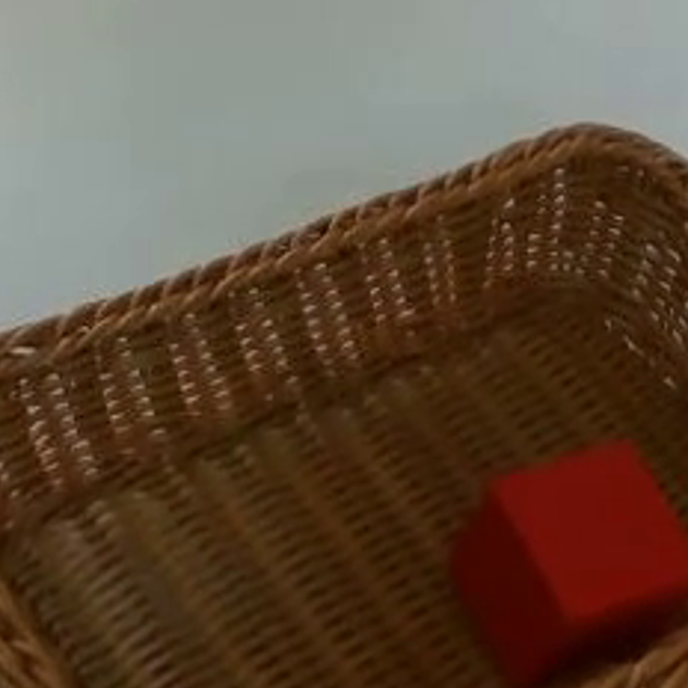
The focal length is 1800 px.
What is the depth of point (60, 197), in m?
0.660
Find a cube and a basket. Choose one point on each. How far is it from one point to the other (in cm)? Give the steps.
Cube: at (570, 561), depth ≈ 50.0 cm
Basket: at (188, 493), depth ≈ 57.0 cm
Offset across the image ≈ 10.8 cm
Depth offset = 57.0 - 50.0 = 7.0 cm
Straight-line distance = √(offset across the image² + depth offset²) = √(10.8² + 7.0²) = 12.9 cm
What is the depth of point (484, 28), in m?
0.752
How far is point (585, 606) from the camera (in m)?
0.492
